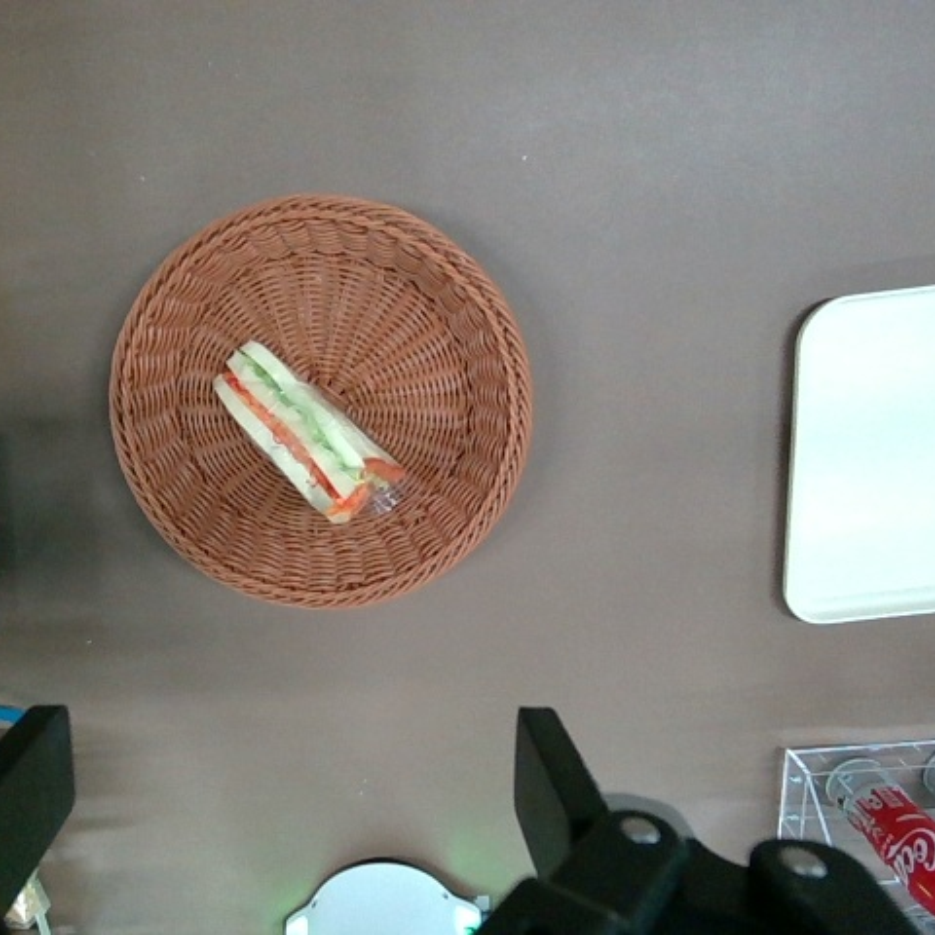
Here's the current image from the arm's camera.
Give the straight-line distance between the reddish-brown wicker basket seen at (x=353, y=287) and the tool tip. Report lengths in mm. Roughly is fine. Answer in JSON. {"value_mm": 419}
